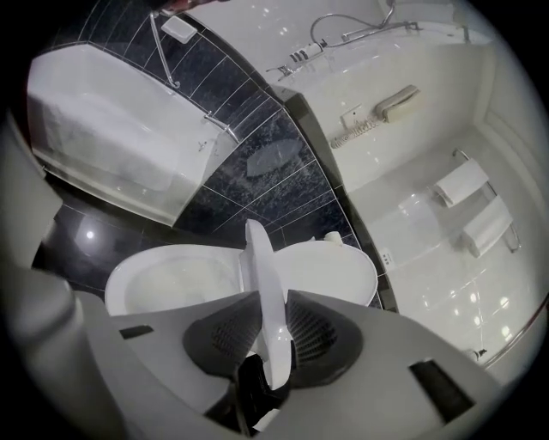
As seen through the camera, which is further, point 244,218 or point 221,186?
point 244,218

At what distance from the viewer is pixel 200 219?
0.662 m

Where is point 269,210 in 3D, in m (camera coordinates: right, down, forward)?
(-0.030, -0.064, 0.715)

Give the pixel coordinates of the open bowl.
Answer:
[171, 279]

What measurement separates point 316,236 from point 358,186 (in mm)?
370

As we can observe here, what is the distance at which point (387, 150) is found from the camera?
1.448 ft

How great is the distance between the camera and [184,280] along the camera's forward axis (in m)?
0.377

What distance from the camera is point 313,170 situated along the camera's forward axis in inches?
20.17

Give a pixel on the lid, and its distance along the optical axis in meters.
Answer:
(330, 270), 0.429 meters

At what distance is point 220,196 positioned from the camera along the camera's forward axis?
548 millimetres

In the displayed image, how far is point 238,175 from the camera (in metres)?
0.475

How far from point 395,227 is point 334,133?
497 mm

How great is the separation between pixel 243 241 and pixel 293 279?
2.085 feet

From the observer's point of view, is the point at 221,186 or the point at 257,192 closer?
the point at 221,186

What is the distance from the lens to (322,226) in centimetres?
72.0

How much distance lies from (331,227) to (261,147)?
537mm

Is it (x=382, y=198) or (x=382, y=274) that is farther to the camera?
(x=382, y=198)

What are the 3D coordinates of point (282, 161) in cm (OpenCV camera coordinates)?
(2.8, -22.5, 45.6)

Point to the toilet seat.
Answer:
(262, 292)

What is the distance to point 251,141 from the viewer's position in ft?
1.210
